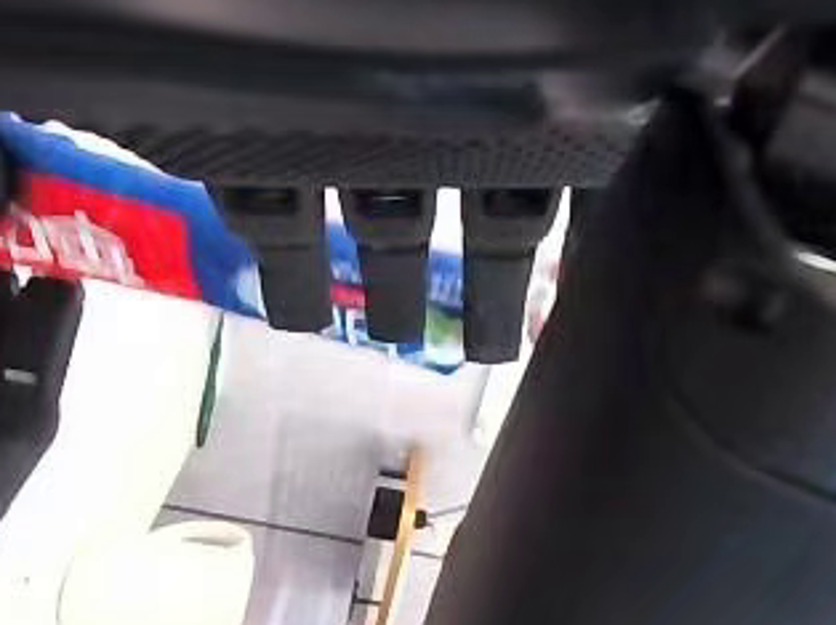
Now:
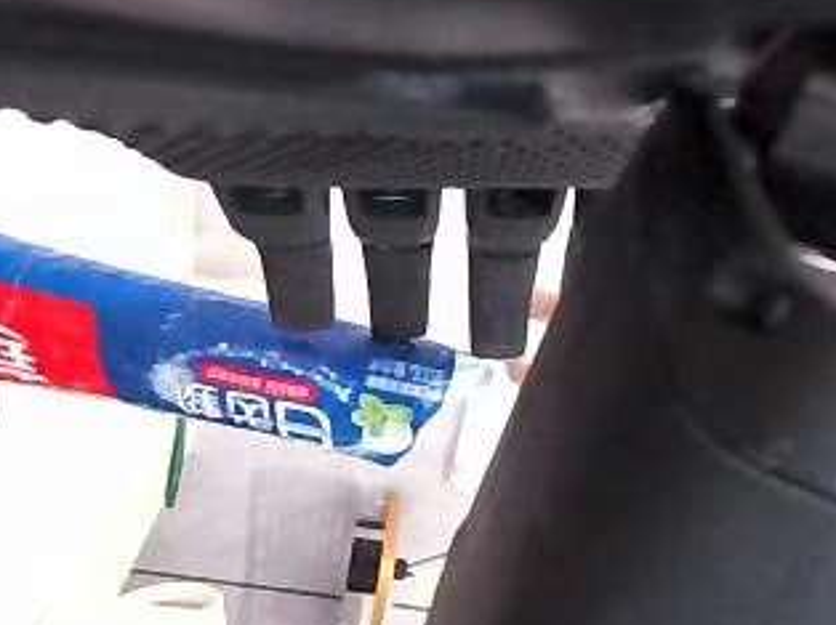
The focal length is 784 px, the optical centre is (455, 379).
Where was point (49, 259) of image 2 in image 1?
moved
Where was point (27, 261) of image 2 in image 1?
moved
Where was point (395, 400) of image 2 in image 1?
moved
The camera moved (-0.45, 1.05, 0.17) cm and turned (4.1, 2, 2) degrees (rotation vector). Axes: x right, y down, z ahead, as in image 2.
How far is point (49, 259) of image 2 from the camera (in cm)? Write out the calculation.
Match in image 1: it moved, so can't triangulate
Estimated depth ~ 5.9 cm
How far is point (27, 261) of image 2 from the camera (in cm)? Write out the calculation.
Match in image 1: it moved, so can't triangulate
Estimated depth ~ 5.9 cm
